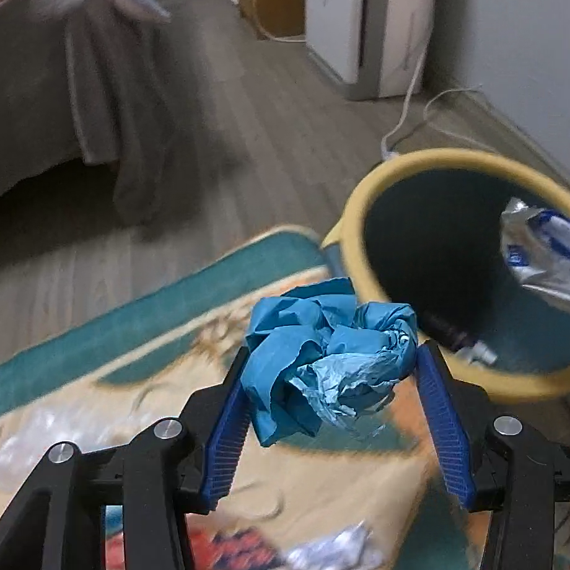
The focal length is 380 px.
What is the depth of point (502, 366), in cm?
47.0
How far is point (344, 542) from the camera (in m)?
0.17
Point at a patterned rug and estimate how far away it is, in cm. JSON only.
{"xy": [127, 369], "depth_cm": 23.2}
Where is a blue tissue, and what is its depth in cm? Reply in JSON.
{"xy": [327, 358], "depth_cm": 9.4}
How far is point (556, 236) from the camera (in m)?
0.17
